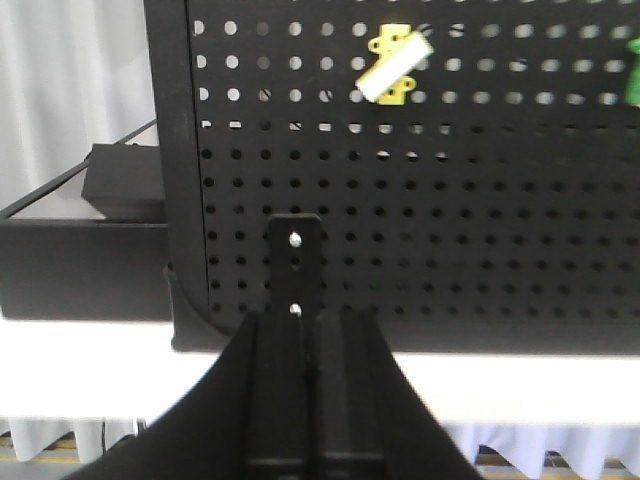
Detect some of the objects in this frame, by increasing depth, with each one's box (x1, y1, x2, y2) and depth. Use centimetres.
- white rectangular block: [356, 32, 434, 102], 23.5 cm
- yellow plastic part: [368, 24, 417, 105], 23.7 cm
- green plastic part: [625, 38, 640, 106], 24.8 cm
- black perforated panel: [188, 0, 640, 326], 27.1 cm
- black metal bracket: [0, 122, 172, 321], 32.6 cm

